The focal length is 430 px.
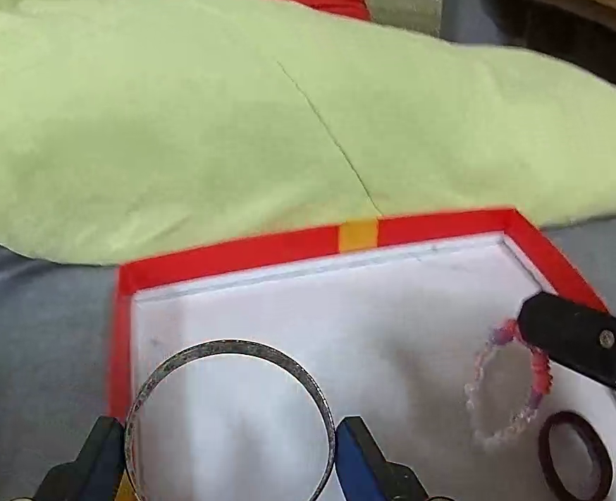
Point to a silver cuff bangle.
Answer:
[234,356]

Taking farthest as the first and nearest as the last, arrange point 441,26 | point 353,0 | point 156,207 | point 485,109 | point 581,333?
point 441,26, point 353,0, point 485,109, point 156,207, point 581,333

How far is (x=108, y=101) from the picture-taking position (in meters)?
0.220

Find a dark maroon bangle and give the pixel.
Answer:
(577, 460)

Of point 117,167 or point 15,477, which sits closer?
point 15,477

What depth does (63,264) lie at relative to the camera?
0.274m

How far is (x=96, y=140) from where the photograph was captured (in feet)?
0.734

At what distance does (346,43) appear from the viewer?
0.275 metres

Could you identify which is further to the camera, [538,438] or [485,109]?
[485,109]

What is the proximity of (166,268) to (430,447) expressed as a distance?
6.61 inches

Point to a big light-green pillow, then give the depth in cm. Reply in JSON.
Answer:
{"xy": [192, 113], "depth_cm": 23.8}

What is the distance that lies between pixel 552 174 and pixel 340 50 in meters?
0.186

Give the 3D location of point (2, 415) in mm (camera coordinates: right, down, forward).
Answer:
(-161, 85, 176)

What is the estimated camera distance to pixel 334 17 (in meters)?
0.304

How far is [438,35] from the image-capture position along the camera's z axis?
2.705 feet

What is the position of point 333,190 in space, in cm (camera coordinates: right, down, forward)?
(1.7, -3.9, 28.0)

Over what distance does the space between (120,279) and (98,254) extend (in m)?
0.061

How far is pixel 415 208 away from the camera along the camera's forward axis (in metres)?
0.299

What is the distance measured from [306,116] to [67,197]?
0.154 meters

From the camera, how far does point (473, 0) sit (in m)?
0.841
